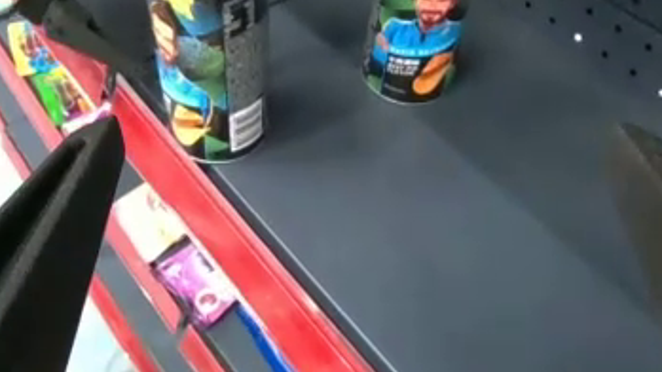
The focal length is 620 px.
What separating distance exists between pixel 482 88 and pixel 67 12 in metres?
0.29

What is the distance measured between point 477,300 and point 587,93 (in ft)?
0.66

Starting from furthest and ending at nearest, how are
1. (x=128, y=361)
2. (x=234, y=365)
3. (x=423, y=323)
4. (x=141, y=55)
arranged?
(x=128, y=361) → (x=234, y=365) → (x=141, y=55) → (x=423, y=323)

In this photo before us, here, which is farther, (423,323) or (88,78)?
(88,78)

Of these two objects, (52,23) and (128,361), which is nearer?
(52,23)

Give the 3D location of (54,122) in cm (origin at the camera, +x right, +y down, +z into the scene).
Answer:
(-41.3, -9.4, 91.5)

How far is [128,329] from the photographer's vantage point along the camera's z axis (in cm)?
116.6

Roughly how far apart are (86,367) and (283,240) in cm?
101.4

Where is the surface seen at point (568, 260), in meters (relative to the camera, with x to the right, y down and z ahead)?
(0.137, 0.043, 0.370)

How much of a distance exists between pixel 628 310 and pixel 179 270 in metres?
0.56

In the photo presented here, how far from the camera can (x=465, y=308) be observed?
1.135ft

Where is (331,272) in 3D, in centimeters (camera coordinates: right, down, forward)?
(-0.1, 4.8, 35.3)

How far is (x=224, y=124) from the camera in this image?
365 mm

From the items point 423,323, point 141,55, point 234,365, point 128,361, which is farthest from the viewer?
point 128,361

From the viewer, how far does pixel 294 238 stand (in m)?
0.36

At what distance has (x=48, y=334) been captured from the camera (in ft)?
0.29

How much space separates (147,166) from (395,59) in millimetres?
181

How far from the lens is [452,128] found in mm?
428

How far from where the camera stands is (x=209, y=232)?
38.6 cm

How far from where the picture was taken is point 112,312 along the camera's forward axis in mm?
1192

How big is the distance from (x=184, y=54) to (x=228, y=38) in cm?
2.5

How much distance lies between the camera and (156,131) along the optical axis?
0.41m

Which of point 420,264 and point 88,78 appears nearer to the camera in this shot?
point 420,264
